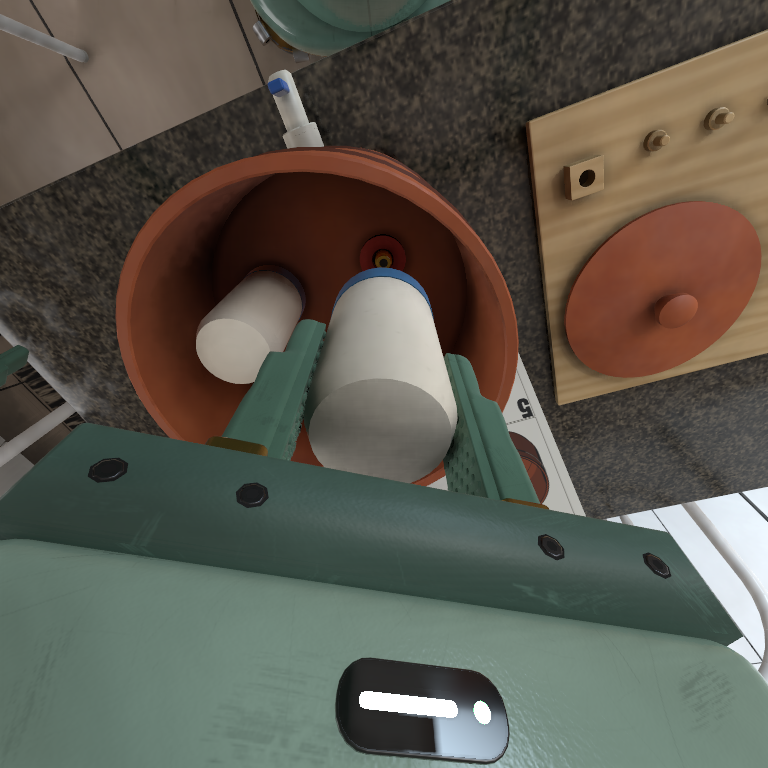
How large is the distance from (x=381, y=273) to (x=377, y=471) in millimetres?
94

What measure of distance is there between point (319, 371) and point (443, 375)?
3.7 cm

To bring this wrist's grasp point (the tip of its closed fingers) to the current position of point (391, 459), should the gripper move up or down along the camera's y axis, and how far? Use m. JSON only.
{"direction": "down", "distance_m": 0.032}

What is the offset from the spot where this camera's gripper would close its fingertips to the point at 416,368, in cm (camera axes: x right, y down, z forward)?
(1.0, 0.6, -4.8)

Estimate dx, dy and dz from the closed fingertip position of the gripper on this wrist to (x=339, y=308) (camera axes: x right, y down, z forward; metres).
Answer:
(-0.017, -0.021, 0.001)

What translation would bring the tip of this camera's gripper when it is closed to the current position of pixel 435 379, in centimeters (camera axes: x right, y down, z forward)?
(1.6, 0.9, -4.6)

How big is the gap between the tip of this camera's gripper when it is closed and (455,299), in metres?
0.167

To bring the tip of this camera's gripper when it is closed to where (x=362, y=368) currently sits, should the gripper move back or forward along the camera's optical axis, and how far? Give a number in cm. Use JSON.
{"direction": "back", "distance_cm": 5.0}

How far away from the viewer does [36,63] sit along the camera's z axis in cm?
93.2

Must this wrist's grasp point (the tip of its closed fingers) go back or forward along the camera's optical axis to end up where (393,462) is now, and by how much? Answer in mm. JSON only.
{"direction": "back", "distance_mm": 42}

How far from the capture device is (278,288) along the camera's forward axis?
25.1 centimetres

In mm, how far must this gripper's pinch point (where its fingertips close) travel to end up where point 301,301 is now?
150

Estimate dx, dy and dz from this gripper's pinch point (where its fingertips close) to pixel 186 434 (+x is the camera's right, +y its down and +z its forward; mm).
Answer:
(-124, 42, 85)

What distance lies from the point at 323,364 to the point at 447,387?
0.038m

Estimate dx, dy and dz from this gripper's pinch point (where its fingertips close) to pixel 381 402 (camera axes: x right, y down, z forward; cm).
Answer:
(0.0, 1.5, -5.2)

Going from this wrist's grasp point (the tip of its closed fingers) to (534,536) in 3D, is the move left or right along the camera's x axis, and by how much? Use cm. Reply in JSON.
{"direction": "right", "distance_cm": 2.7}

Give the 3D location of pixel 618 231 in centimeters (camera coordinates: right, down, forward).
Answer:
(25.5, -16.6, 40.8)

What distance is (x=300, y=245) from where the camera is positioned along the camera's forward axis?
276 mm

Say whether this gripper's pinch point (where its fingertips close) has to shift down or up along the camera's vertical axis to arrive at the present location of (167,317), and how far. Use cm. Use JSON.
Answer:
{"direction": "up", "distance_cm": 3.1}

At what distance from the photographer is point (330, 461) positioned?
113 millimetres
